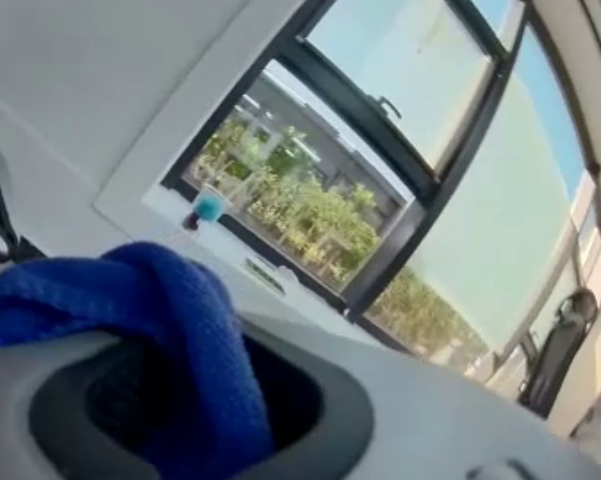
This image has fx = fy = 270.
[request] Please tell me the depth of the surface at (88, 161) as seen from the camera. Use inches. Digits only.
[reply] 18.8
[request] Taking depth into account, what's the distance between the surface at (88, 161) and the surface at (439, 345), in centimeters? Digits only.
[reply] 204.6
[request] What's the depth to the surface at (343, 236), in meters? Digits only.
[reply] 1.228
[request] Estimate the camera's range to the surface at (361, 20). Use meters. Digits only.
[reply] 0.884
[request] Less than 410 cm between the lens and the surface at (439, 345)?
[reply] yep
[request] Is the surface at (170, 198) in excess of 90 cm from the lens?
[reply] nope
